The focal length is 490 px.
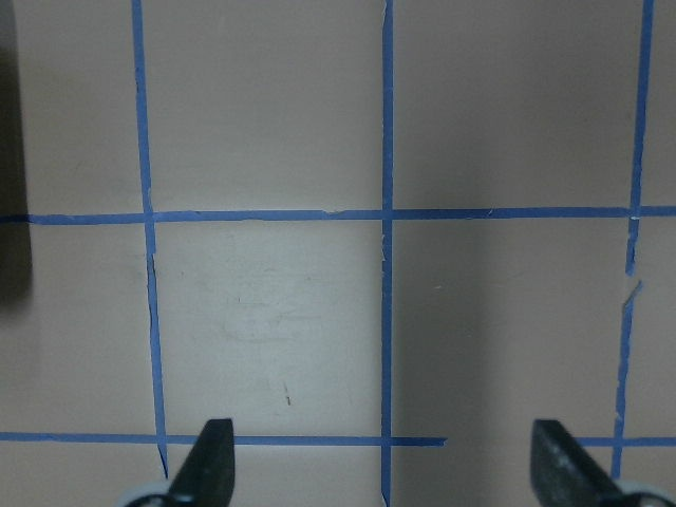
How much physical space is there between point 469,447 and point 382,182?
11.46 inches

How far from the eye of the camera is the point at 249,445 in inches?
20.57

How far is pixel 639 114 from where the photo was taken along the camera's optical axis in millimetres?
466

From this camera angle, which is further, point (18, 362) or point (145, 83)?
point (18, 362)

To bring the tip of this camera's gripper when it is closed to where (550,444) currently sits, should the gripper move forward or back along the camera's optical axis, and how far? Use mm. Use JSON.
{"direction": "back", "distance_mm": 29}

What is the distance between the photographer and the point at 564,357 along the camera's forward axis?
0.498 metres

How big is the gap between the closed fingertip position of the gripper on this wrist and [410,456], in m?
0.395

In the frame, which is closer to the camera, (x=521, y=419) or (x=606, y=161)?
(x=606, y=161)

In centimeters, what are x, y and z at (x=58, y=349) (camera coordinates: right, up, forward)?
(-29.8, -9.9, 51.6)

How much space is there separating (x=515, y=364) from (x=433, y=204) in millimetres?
185

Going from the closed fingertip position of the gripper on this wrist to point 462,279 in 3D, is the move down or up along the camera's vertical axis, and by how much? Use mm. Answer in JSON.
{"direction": "up", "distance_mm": 33}

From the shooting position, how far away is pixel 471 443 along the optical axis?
51.3cm

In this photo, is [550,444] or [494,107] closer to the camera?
[550,444]

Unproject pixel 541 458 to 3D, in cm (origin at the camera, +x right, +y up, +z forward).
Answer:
(5.7, -5.8, 13.8)

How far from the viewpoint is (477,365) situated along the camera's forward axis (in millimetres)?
503

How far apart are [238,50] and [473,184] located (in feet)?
0.861

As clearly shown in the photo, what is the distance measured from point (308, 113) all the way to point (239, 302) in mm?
202

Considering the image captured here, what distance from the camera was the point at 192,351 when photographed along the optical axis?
0.511 m

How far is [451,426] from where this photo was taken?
0.512 metres

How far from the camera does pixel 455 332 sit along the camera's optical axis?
49.9 centimetres

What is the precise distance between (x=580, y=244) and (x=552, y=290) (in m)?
0.053

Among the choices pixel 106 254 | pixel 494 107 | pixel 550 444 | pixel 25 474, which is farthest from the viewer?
pixel 25 474

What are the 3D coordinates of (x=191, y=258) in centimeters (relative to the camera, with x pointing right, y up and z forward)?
(-15.2, -0.3, 49.9)

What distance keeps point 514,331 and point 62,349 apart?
1.544ft

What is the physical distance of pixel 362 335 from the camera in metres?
0.503

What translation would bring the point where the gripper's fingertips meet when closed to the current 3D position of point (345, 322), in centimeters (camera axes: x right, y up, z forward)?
(-0.7, -1.1, 34.2)

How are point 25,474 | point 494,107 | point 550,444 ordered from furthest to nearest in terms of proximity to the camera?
point 25,474 > point 494,107 > point 550,444
